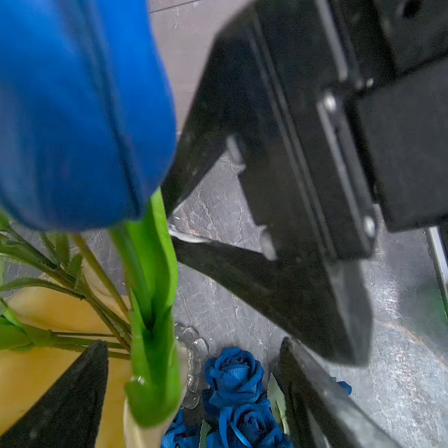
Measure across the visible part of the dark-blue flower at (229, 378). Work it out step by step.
Actual size ≈ 6.0 cm
Opposite edges: (210, 386), (262, 367)
Size in the image = √((262 − 210)² + (386 − 367)²) = 55 px
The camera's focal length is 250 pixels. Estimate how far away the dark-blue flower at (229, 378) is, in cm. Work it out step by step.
Depth = focal length × actual size ÷ size in the image = 250 × 6.0 ÷ 55 = 27.3 cm
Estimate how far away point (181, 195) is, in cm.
8.3
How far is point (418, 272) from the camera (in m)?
0.29
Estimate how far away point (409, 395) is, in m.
0.26
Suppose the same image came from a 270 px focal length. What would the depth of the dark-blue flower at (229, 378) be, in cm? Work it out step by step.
Depth = focal length × actual size ÷ size in the image = 270 × 6.0 ÷ 55 = 29.5 cm
